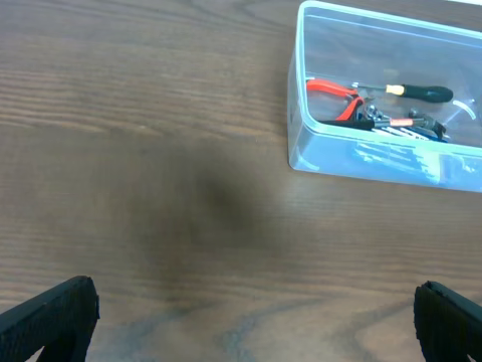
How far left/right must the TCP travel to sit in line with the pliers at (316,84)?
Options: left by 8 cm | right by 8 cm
right by 8 cm
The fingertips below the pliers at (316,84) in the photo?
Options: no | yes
yes
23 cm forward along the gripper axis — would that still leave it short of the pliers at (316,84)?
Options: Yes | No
Yes
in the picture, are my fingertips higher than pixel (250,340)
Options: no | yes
yes
